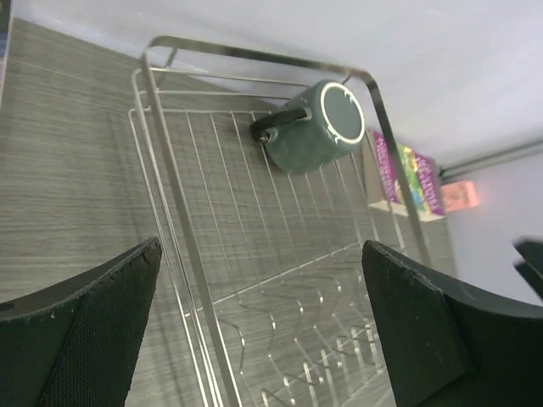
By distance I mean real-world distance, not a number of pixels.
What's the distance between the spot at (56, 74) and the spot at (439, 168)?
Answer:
78.7 cm
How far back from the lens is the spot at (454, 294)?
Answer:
8.4 cm
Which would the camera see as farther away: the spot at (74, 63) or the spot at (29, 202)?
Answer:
the spot at (74, 63)
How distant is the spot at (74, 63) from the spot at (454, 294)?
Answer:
35.3 cm
